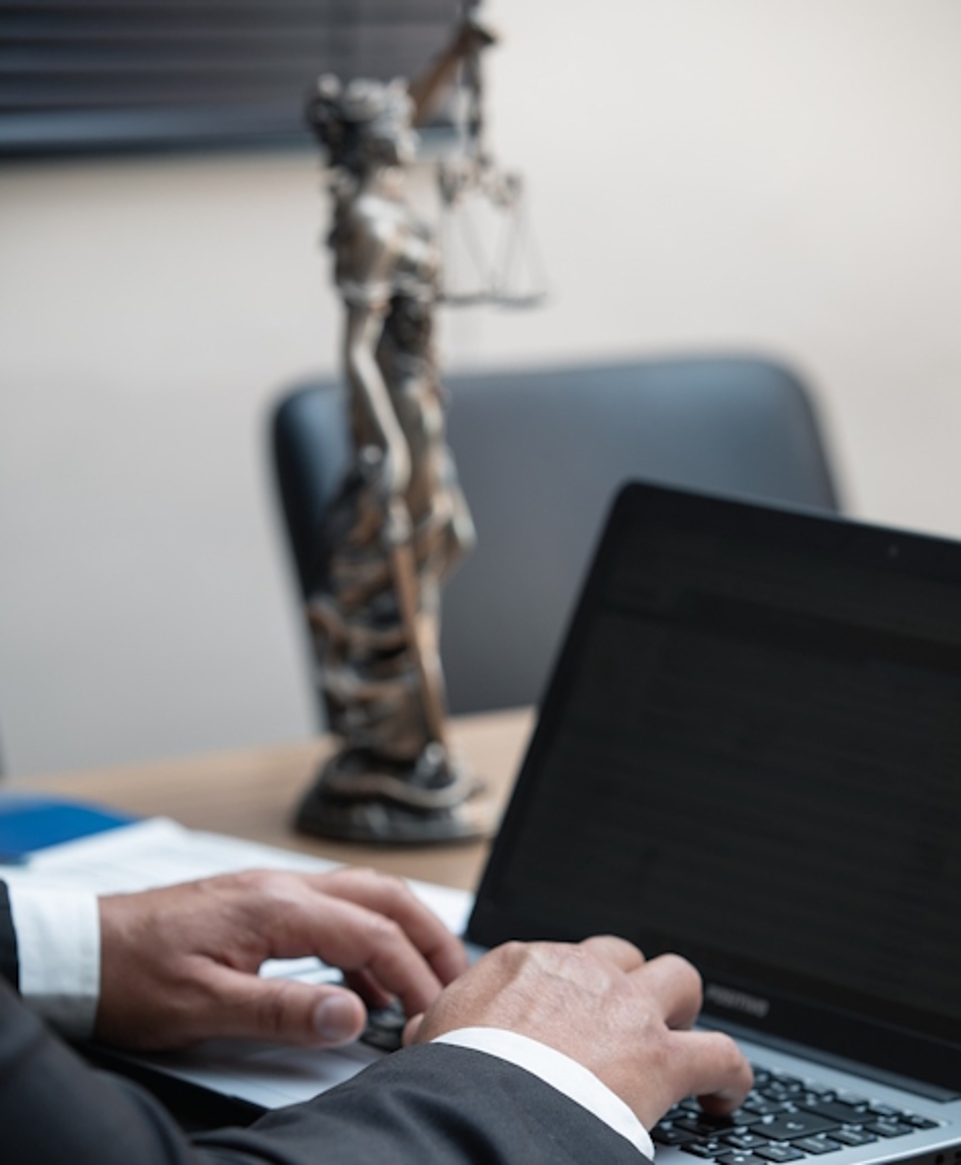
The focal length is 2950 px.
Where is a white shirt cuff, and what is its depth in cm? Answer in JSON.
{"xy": [557, 1078], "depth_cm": 101.8}
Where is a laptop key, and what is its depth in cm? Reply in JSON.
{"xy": [794, 1125], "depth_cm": 107.8}
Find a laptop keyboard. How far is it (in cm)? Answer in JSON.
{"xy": [784, 1123], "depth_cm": 108.0}
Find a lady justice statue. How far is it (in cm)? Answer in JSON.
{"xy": [389, 485], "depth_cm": 144.9}
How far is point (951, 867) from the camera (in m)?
1.16
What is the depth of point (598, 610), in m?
1.29
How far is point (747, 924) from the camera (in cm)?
119.2
